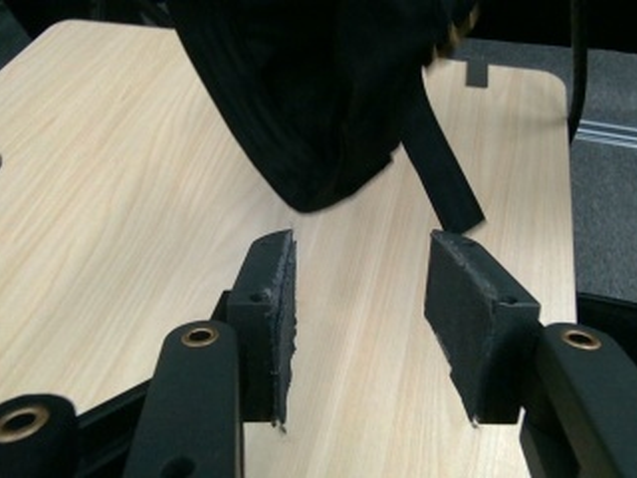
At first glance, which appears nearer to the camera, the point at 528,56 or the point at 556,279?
the point at 556,279

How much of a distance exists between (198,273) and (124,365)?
0.078 m

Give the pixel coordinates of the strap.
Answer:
[444, 170]

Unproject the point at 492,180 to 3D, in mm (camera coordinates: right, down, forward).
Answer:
(144, -49, 354)

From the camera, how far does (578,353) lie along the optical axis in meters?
0.064

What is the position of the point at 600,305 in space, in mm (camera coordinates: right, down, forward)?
(313, 74, 473)

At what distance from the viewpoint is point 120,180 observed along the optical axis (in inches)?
15.05

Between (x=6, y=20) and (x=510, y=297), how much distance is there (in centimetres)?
255.8

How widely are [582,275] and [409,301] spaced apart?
916mm

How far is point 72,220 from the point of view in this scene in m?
0.359

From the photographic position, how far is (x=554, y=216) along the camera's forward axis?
1.083 feet

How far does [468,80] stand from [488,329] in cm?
41.0

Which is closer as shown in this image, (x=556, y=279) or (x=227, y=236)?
(x=556, y=279)

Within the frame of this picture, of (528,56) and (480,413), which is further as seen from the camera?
(528,56)

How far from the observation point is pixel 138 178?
1.252 ft

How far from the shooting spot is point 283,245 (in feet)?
0.327

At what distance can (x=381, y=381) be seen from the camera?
0.884 ft

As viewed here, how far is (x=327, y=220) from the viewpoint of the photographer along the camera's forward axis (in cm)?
34.2
